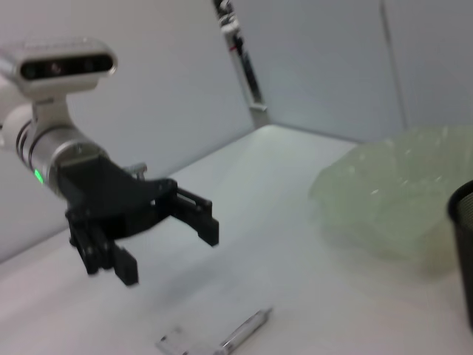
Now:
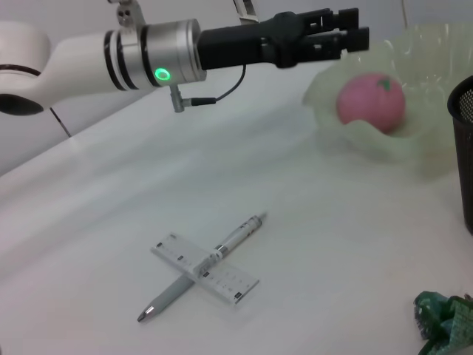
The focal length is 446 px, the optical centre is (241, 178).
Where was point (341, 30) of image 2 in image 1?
moved
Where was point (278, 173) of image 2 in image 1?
[285, 265]
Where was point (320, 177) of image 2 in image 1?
[327, 271]
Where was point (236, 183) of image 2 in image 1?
[243, 275]
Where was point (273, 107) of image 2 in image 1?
[279, 198]
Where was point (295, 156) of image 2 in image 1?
[301, 248]
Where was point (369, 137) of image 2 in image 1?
[374, 234]
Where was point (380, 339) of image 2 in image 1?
out of view
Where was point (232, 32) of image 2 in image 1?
moved
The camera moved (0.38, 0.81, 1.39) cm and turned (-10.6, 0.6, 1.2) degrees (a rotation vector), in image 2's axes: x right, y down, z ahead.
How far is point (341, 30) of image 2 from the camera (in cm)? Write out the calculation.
Same point in image 1: it moved, so can't triangulate
Estimated depth: about 39.2 cm
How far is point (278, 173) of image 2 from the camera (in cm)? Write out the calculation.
Same point in image 1: (285, 265)
Lens distortion: small
Without the rotation = (285, 265) rotated by (10.6, -0.6, -1.2) degrees = (280, 181)
Parallax in y = 181 - 173 = 8 px, too small to triangulate
Estimated depth: about 49.4 cm
